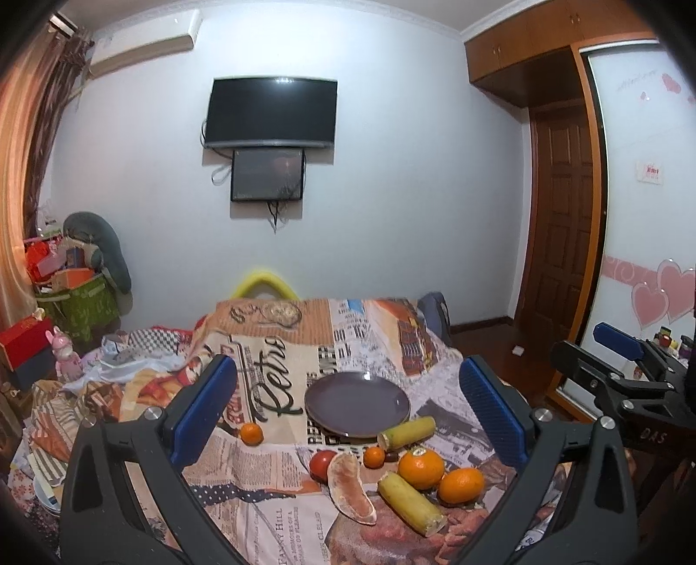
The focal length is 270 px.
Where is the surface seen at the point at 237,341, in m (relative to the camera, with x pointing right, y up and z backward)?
(-0.282, -0.157, -0.628)

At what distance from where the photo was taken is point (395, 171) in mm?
1558

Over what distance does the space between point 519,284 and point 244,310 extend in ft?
7.423

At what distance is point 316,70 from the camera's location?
1.249 m

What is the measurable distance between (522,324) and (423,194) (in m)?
1.479

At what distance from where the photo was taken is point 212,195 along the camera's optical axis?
1.305m

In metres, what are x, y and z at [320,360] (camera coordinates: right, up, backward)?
(-0.067, -0.193, -0.624)

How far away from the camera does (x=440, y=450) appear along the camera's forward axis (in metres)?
0.357

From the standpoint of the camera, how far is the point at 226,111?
113.4 cm

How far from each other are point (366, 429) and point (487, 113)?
89.28 inches

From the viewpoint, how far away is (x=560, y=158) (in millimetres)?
1458

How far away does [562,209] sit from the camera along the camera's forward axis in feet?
5.066

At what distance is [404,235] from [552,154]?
1.502 meters

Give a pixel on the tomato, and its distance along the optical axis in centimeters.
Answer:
(321, 463), 29.1 centimeters

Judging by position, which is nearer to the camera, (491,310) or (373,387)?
(373,387)

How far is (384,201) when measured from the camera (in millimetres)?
1591

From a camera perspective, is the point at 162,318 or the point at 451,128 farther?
the point at 451,128

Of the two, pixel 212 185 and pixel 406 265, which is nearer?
pixel 212 185
